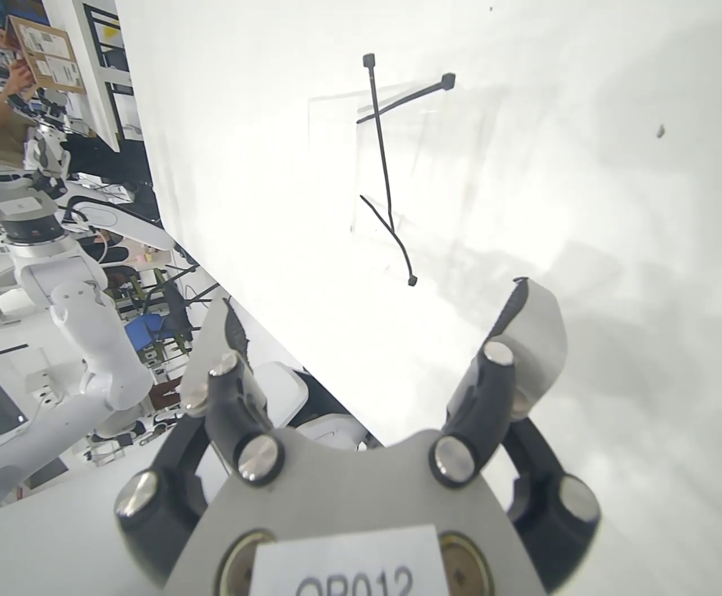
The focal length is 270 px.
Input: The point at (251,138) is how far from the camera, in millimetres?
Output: around 278 millimetres
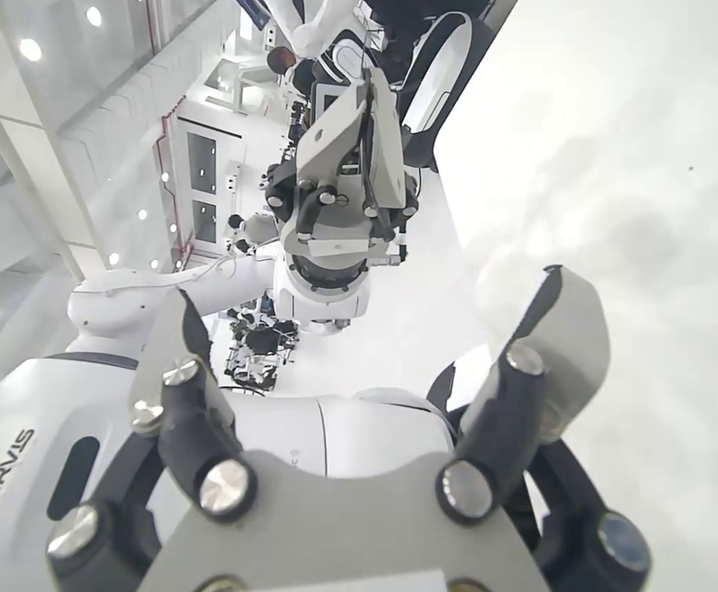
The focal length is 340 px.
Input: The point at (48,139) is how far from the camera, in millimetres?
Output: around 3597 millimetres
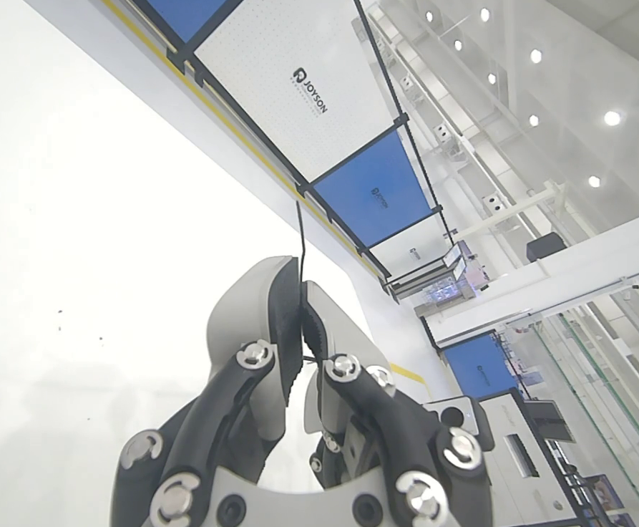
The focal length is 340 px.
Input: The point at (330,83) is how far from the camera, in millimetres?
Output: around 2264 millimetres
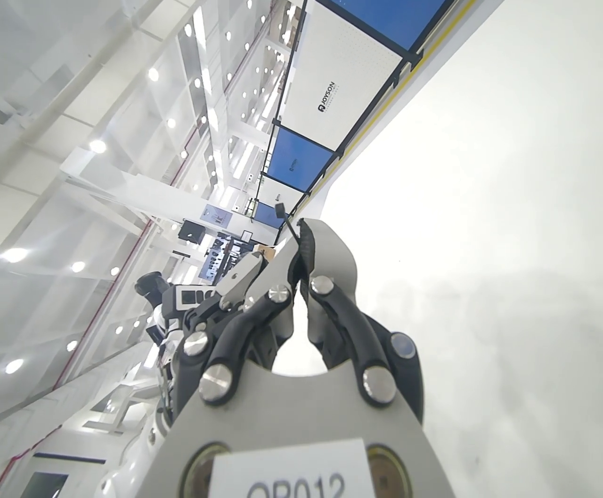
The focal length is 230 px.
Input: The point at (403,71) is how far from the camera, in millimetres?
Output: around 1967 millimetres
